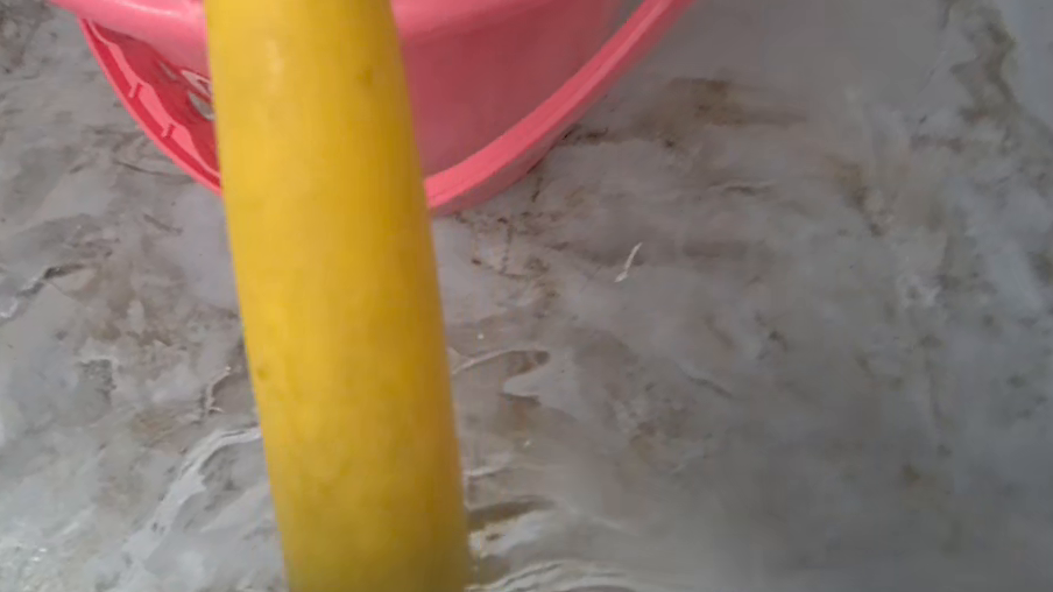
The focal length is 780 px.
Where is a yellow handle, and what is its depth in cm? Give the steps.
Location: (308, 71)
Endpoints: (223, 180), (416, 151)
Apparent size = √((416 − 223)² + (180 − 151)²) = 195 px
Real size ≈ 2.0 cm
Distance = focal length × real size / apparent size = 780 × 2.0 / 195 = 8.0 cm
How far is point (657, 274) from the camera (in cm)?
30.6
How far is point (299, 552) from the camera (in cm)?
8.5
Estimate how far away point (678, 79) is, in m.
0.33
